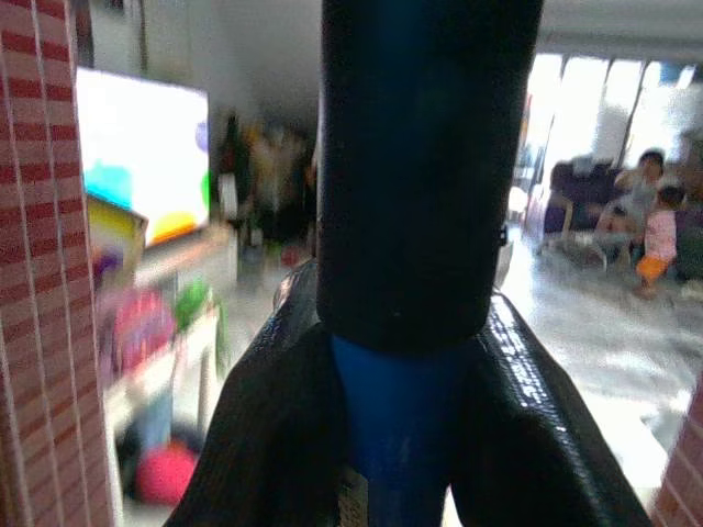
Q1. Camera distance of point (430, 397), in centimetres?
A1. 6.3

Q2. Compute the norm of the vector from point (47, 182) to point (165, 348). [centimetres]
A2. 51.0

Q3. Point (308, 329) vs point (84, 212): is the first one nearer the camera? Return a boolean.
A3. true

Q4. Compute the depth of point (165, 348) in camera coordinates. [centimetres]
A4. 100.9

Q5. How far away does point (134, 224) sit from the point where this was shot, in centimetres?
A5. 111.7

Q6. Given point (47, 182) and point (91, 418), return the one farther from the camera.
A6. point (91, 418)

